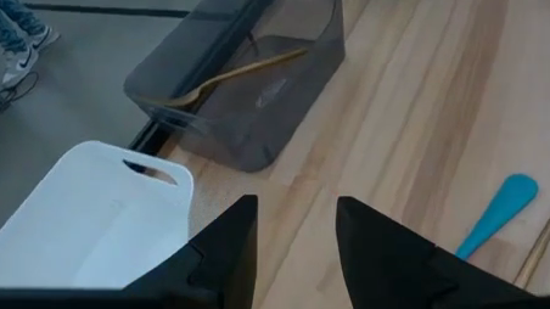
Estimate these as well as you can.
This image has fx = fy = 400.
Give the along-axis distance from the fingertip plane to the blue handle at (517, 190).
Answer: About 14.4 centimeters, forward only.
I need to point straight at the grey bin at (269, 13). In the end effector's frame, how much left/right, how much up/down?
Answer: To line the gripper up with the grey bin at (269, 13) in its own frame, it should move 1.0 centimeters to the left and 4.7 centimeters up.
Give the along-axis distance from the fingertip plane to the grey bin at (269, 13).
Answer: About 39.1 centimeters, forward only.
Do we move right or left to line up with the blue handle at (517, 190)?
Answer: I'd say right.
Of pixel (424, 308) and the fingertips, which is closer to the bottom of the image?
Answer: Pixel (424, 308) is nearer the bottom of the image than the fingertips.
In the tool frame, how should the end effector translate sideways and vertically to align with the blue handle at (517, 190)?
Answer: Move the gripper 15.9 centimeters to the right and 6.1 centimeters down.
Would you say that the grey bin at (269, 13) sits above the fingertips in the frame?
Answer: Yes.
